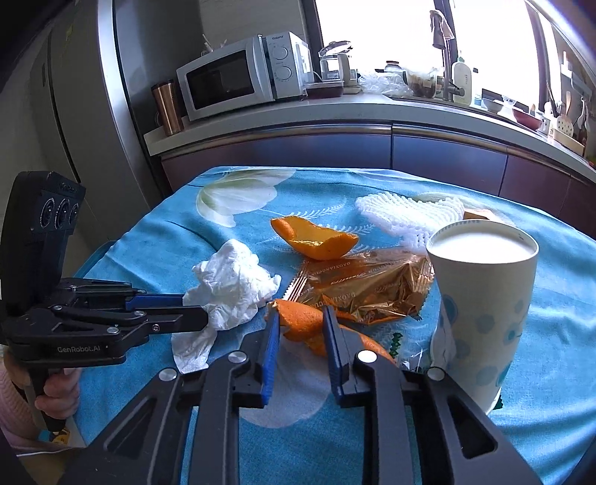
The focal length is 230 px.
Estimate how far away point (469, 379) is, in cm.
6.3
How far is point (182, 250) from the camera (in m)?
0.23
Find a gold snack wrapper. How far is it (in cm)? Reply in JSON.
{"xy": [373, 291], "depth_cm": 13.7}
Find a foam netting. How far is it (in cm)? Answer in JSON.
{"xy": [402, 216], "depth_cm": 16.0}
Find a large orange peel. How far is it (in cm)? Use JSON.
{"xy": [317, 239], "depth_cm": 18.4}
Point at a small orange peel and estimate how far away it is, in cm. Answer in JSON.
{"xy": [302, 325], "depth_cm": 11.7}
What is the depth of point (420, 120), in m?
0.40
